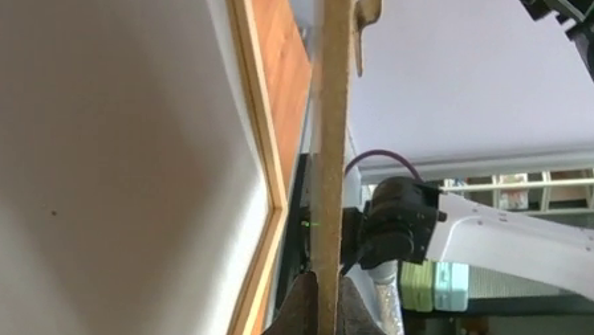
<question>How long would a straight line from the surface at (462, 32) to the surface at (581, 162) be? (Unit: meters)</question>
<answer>0.30 m</answer>
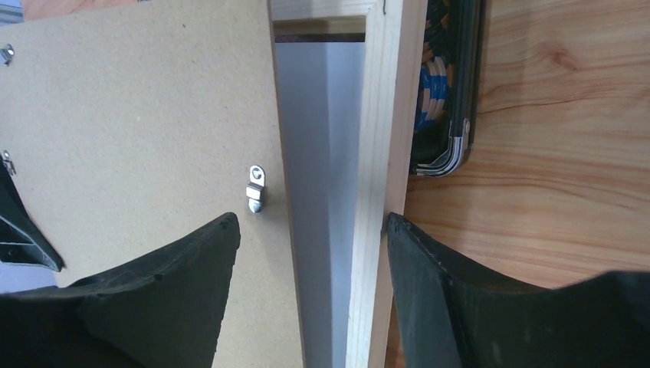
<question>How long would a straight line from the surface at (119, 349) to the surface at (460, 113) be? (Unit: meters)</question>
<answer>0.14 m</answer>
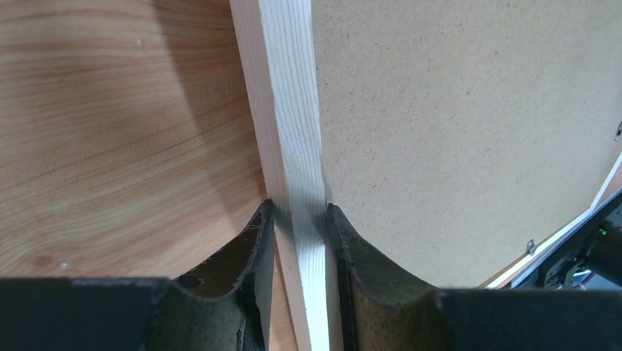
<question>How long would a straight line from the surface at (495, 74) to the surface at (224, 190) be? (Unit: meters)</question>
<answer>0.15 m</answer>
